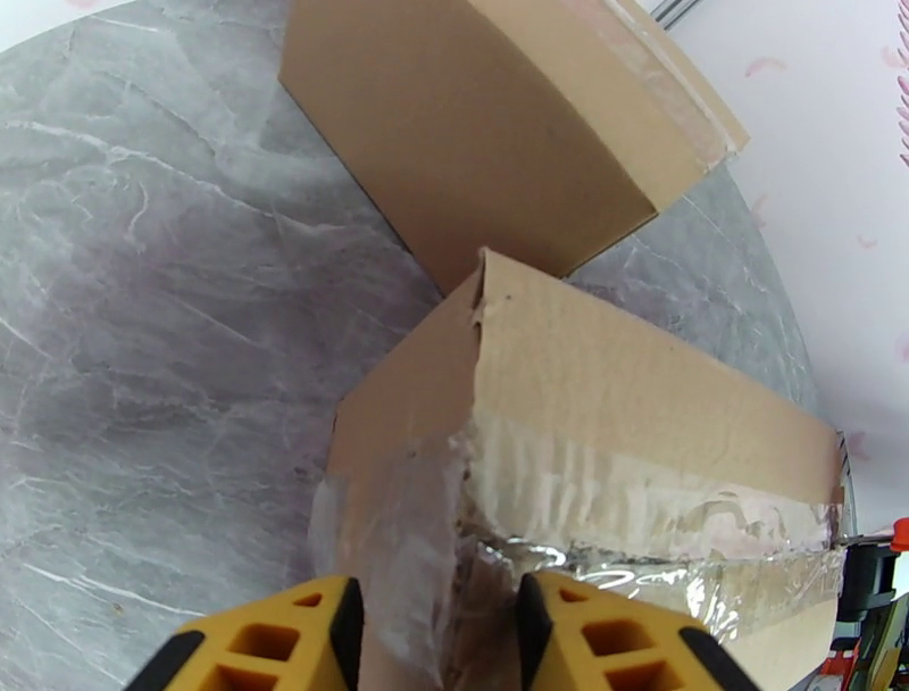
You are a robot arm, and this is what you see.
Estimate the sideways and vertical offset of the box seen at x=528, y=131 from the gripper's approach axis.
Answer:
3.0 cm to the right / 8.3 cm up
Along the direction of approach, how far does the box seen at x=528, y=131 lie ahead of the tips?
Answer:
about 12.8 cm
